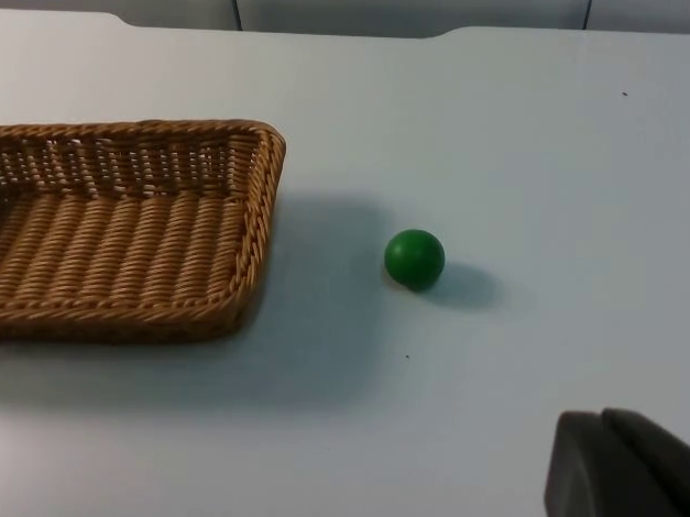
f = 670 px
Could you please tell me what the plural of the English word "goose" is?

The plural of "goose" is "geese".

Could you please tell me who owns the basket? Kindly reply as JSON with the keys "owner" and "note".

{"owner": null, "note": "The photo can't show who owns the basket."}

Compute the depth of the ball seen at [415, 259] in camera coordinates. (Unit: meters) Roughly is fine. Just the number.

0.48

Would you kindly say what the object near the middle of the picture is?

It is a small green ball.

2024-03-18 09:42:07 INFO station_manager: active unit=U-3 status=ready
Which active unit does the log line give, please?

The active unit in the log line is U-3.

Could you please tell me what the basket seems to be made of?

Woven brown wicker

